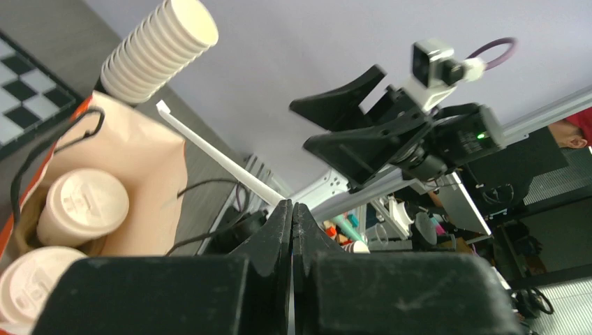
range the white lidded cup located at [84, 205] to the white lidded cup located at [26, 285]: 9.7cm
